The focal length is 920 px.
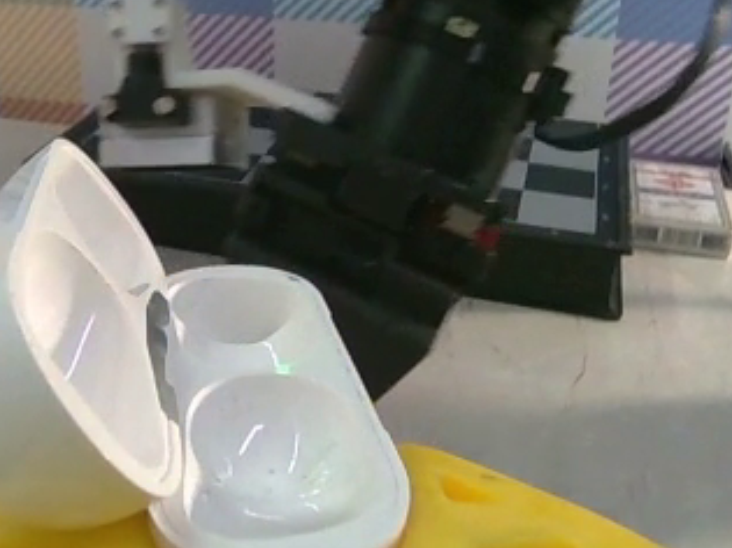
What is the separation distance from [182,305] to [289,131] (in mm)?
139

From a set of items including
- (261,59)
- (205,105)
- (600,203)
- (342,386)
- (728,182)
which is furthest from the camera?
(261,59)

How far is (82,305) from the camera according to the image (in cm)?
7.8

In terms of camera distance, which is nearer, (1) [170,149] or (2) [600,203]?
(1) [170,149]

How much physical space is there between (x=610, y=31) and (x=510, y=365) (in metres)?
0.331

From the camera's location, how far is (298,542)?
0.069m

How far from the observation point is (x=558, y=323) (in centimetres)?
49.4

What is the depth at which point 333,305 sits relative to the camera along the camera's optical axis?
0.239 meters

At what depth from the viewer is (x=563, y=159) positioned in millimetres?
575

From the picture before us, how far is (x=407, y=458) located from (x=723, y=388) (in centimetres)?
40.6

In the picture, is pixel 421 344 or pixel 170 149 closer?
pixel 421 344

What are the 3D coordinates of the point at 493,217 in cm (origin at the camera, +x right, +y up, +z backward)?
(3.3, 1.6, -24.6)

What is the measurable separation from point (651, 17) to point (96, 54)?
1.471 feet

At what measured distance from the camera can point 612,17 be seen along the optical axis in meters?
0.674

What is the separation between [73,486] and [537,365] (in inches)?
16.27

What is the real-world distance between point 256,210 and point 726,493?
0.832 feet

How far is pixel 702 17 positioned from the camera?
665 millimetres

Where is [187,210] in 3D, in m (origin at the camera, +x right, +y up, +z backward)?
(-0.106, 0.038, -0.533)

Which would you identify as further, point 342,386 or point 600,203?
point 600,203

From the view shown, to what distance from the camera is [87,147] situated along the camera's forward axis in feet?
1.854

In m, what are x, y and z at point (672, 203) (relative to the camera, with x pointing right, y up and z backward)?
(0.187, 0.045, -0.579)

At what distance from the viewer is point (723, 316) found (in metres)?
0.508

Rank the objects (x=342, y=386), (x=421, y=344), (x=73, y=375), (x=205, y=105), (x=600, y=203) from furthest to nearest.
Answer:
1. (x=600, y=203)
2. (x=205, y=105)
3. (x=421, y=344)
4. (x=342, y=386)
5. (x=73, y=375)
